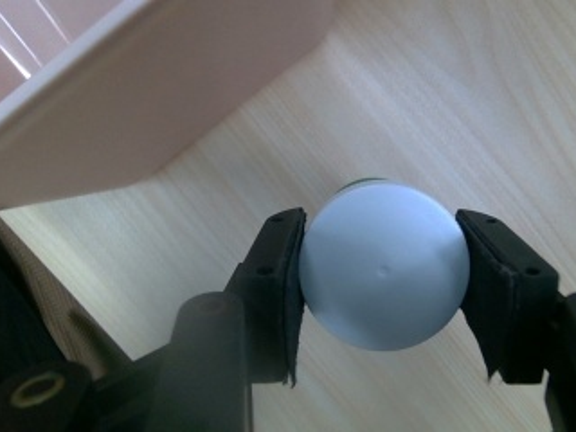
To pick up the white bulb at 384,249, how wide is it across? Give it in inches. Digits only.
1.5

